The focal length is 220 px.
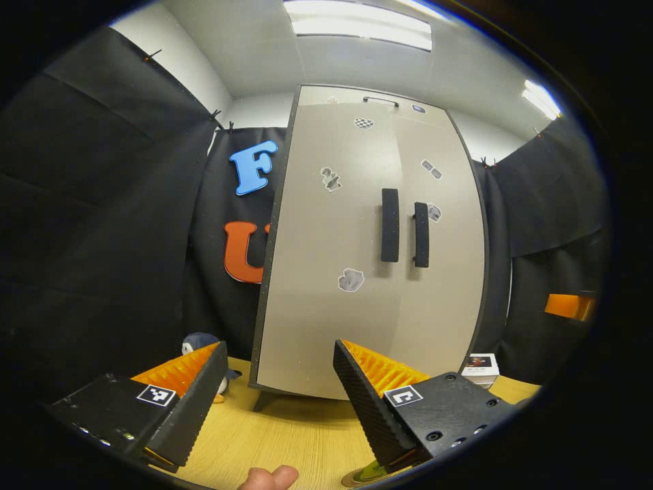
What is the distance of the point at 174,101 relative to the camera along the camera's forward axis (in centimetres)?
51.7

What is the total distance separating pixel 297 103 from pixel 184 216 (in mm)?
648

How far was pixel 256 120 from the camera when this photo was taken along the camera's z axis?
1.51 metres

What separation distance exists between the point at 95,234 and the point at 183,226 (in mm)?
403

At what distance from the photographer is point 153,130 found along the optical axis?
18.62 inches

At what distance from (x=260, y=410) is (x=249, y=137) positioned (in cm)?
122.7

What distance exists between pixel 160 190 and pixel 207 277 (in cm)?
44.4

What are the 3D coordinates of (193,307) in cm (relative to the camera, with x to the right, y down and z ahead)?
(-56.3, 31.3, 77.6)

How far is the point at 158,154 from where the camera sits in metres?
0.54

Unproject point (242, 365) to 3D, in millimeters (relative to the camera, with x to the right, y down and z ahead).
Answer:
(-312, 556, 705)

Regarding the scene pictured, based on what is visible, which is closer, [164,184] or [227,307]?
[164,184]

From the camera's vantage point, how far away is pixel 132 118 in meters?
0.36

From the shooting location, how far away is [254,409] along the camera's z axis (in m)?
0.36

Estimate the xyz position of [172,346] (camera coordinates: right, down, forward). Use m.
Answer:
(-0.605, 0.482, 0.633)

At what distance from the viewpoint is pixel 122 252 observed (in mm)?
439

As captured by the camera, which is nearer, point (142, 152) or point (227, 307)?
point (142, 152)

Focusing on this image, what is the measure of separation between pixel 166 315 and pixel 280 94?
2182 mm

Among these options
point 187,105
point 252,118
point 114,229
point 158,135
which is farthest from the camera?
point 252,118

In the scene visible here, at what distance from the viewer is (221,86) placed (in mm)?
1308

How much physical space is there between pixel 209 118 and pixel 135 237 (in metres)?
0.76

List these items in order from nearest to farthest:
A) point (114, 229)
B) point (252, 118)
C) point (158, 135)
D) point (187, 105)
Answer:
1. point (114, 229)
2. point (158, 135)
3. point (187, 105)
4. point (252, 118)

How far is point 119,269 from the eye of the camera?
0.42 m

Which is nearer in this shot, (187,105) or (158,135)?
(158,135)
